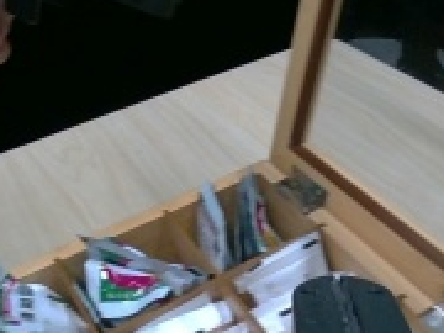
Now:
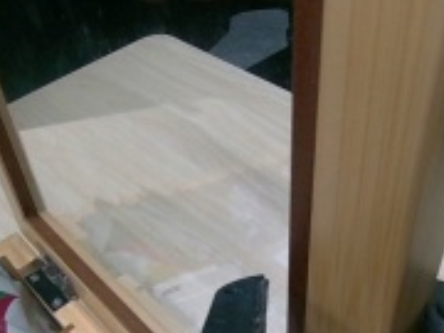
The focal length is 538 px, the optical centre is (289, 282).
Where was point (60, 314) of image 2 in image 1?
[313, 216]
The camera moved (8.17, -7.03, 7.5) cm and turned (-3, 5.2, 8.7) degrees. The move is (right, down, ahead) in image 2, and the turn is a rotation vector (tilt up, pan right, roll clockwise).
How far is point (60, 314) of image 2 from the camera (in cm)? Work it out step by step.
Match in image 1: (313, 216)
Lens distortion: small
Without the rotation = (313, 216) rotated by (3, -5.2, -8.7) degrees = (252, 188)
Shift in x = 252 - 60 = 192 px
Pixels from centre = 252 - 289 = -37 px
Depth = (focal length × move right - pixels from centre × move ahead) / shift = (538 × 8.17 - (-37) × 7.5) / 192 = (4395.46 - (-277.5)) / 192 = 4672.96 / 192 = 24.3 cm
